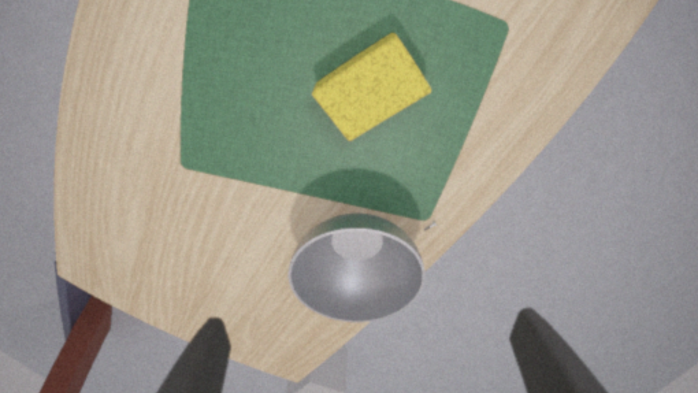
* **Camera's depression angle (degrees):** 56
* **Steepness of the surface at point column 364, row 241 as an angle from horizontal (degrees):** 0
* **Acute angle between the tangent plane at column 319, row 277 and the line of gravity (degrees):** 36
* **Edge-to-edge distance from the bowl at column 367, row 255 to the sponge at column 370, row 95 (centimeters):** 8.3
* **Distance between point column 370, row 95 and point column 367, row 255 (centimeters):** 23.0
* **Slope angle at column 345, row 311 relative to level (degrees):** 82
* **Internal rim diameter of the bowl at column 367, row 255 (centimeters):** 15.0
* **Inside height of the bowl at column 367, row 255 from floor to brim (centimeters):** 6.9
